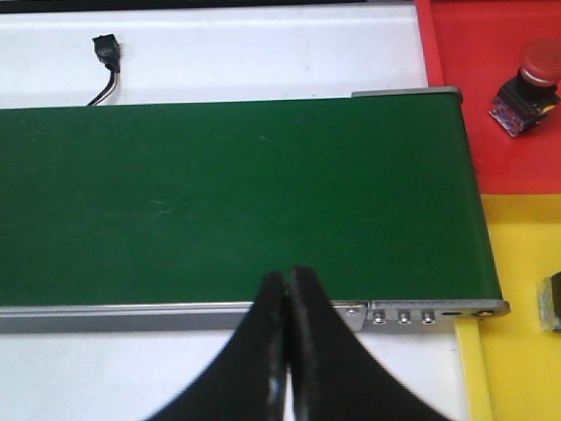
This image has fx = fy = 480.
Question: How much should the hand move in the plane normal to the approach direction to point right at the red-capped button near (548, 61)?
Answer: Shift it 0.183 m to the right and 0.027 m up.

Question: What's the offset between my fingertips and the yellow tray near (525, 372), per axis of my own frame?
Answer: About 0.152 m to the right, 0.160 m down and 0.153 m forward.

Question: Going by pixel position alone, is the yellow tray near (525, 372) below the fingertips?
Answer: Yes.

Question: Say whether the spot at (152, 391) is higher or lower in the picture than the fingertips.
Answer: The spot at (152, 391) is lower in the picture.

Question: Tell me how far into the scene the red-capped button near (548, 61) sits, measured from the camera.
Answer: I'd estimate 0.345 m.

